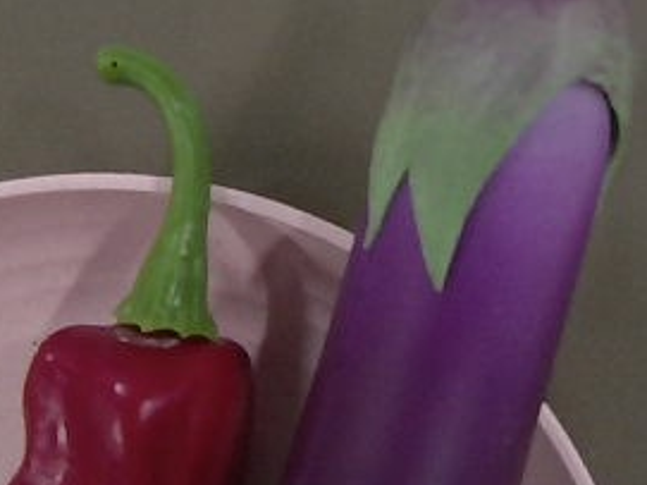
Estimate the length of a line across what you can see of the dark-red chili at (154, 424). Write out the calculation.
Physical size ≈ 3.7 cm
Edge pixels: (25, 387), (241, 449)
Size in the image = √((241 − 25)² + (449 − 387)²) = 225 px
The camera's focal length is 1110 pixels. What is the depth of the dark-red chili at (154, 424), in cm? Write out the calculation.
Distance from the camera = focal length × physical size ÷ size in the image = 1110 × 3.7 ÷ 225 = 18.3 cm
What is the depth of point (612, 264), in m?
0.230
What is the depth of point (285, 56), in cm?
23.4
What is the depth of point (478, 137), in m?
0.158
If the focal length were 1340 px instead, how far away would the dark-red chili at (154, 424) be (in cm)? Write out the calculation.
Distance from the camera = focal length × physical size ÷ size in the image = 1340 × 3.7 ÷ 225 = 22.0 cm
